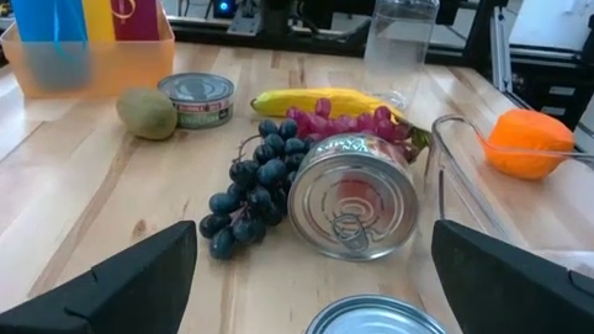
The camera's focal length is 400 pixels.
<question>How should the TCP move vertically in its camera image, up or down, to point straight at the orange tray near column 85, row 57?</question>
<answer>up</answer>
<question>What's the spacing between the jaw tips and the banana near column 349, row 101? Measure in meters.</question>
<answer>0.363</answer>
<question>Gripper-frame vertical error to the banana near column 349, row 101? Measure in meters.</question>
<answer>0.031 down</answer>
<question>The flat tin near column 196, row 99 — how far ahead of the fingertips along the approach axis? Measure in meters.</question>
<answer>0.315</answer>
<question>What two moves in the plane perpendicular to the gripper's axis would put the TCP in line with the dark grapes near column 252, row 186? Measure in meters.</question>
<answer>0.032 to the left; 0.061 down</answer>
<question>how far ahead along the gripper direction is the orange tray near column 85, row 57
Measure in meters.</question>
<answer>0.365</answer>
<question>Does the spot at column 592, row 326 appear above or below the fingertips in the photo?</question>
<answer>below</answer>
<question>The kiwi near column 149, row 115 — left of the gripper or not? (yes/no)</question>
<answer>yes</answer>
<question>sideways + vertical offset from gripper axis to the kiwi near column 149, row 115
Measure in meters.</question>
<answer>0.136 to the left; 0.029 down</answer>
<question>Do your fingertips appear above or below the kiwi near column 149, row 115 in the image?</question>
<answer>below</answer>
